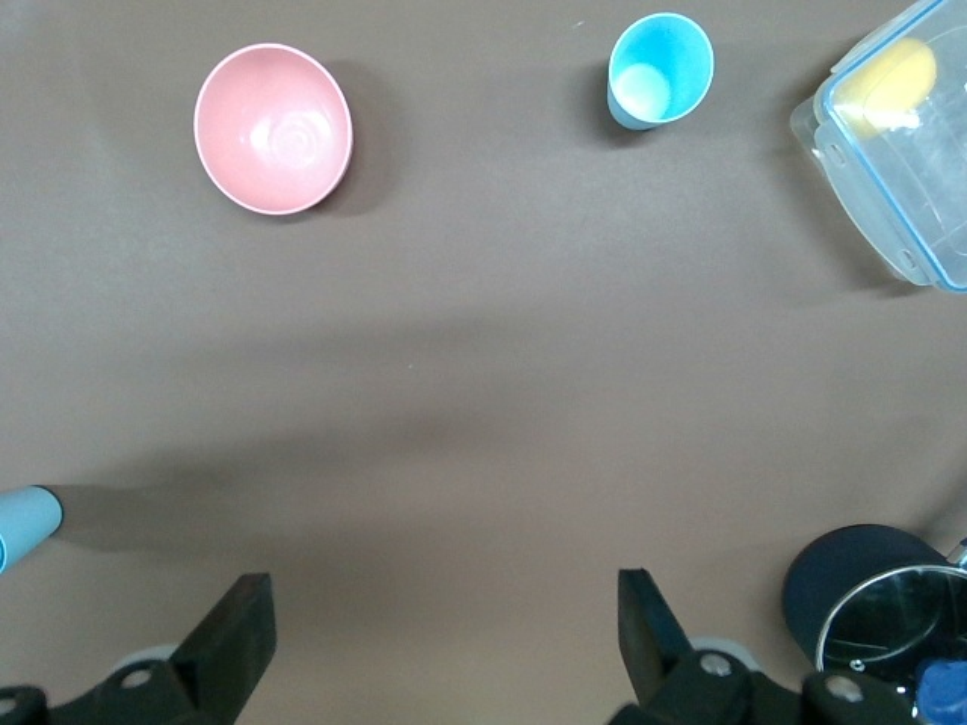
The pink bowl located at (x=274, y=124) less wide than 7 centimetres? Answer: nope
